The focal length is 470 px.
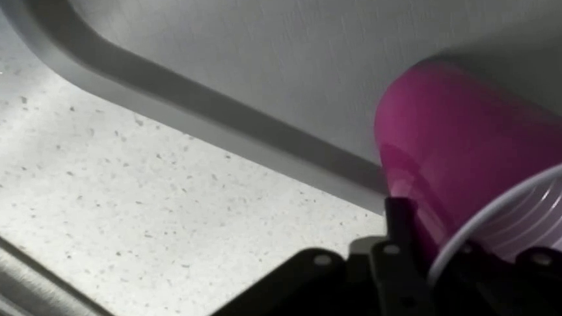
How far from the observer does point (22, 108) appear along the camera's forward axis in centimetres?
23.9

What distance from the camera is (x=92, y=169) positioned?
10.00 inches

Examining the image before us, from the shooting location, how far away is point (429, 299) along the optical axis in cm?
9.5

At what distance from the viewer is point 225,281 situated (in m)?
0.287

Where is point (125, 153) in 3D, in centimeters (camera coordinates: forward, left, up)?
(25.0, 7.9, 0.2)

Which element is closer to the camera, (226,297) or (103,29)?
(103,29)

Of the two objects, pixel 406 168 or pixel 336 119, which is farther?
pixel 336 119

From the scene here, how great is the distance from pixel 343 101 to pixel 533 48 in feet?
0.314

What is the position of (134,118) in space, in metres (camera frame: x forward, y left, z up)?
(0.242, 0.072, 0.019)

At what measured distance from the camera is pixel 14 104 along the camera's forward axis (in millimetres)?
238

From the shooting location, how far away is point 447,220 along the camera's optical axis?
125 millimetres

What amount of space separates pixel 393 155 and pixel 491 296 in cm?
9.6

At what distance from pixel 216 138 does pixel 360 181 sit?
3.00 inches

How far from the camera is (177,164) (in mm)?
253

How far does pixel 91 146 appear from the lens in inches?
9.78

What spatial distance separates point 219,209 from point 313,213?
53 millimetres

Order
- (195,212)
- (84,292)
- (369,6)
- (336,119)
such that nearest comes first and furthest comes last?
1. (369,6)
2. (336,119)
3. (195,212)
4. (84,292)

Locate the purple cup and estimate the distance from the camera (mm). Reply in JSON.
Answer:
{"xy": [469, 131], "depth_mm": 144}
